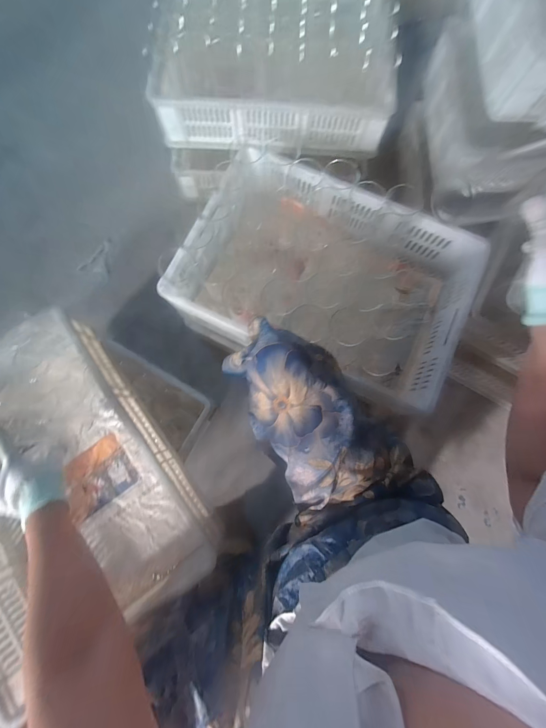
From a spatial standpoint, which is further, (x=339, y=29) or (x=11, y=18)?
(x=11, y=18)

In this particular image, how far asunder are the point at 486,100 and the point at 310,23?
43.0 cm

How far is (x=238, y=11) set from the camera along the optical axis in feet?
2.124

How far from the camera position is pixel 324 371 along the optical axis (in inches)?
17.01

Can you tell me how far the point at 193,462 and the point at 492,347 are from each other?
799 millimetres

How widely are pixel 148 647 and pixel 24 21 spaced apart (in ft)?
7.605

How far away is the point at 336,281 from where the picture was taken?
2.150ft

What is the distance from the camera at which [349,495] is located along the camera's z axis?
43.6cm

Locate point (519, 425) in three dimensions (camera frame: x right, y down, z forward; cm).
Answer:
(29.2, 7.3, 33.4)

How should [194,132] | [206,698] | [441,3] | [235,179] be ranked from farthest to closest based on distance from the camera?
1. [441,3]
2. [194,132]
3. [235,179]
4. [206,698]

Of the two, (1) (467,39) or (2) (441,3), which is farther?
(2) (441,3)

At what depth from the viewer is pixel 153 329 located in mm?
917

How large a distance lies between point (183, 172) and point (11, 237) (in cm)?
67.2

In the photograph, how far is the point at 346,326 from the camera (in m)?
0.670

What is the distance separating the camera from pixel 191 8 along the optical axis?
2.137 feet

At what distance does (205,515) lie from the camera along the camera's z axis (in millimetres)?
574

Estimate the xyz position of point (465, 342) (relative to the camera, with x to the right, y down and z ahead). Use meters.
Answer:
(0.471, -0.052, 0.690)

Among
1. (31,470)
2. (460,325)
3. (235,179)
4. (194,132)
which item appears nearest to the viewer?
(31,470)

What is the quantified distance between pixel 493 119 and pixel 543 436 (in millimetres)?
652

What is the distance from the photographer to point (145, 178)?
1048 mm

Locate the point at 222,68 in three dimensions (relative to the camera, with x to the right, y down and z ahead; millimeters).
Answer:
(-117, -681, 649)

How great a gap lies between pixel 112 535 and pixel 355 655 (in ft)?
1.957

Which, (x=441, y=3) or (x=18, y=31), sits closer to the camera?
(x=441, y=3)
